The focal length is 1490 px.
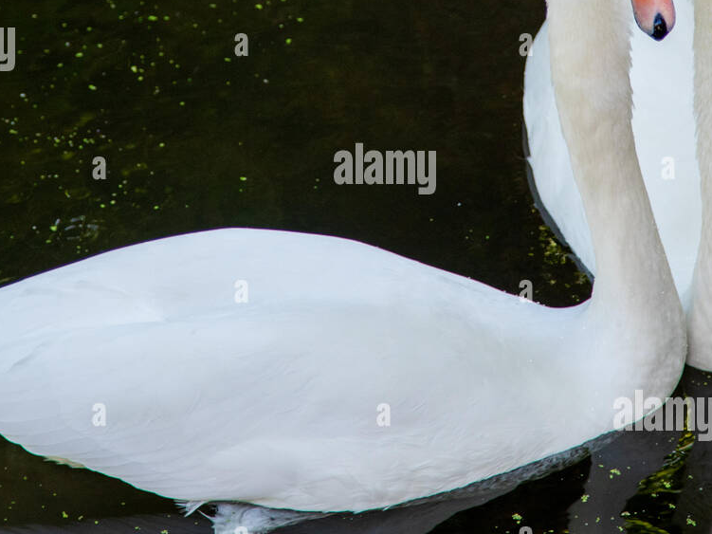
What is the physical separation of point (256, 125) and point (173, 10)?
2.34 feet

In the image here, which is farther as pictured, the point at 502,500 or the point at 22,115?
the point at 22,115

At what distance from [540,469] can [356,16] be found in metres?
2.18

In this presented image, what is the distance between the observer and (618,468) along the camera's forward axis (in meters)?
3.78

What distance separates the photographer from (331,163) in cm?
481

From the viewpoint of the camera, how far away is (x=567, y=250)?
4.45 m

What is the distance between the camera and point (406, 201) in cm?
465

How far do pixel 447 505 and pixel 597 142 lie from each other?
3.18 feet

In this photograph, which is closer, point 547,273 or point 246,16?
point 547,273

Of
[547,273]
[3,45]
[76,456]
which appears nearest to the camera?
[76,456]

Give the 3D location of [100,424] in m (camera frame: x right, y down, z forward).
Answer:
(-0.61, 0.38, 3.62)

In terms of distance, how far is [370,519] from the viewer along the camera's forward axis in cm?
372

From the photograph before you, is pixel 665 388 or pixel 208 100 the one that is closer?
pixel 665 388

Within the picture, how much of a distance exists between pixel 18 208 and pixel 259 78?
3.21ft

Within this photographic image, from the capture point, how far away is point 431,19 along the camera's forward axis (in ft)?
17.5

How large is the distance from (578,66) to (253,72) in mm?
1863

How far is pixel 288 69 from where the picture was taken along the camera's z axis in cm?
518

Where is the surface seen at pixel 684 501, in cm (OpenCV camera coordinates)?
(81, 58, 369)

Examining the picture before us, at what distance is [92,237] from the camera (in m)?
4.57

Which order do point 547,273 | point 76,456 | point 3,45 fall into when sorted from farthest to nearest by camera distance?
point 3,45
point 547,273
point 76,456

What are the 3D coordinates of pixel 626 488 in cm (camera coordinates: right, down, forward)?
(67, 55, 373)

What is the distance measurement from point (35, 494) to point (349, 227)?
4.23 feet

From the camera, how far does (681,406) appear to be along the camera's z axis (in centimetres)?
392
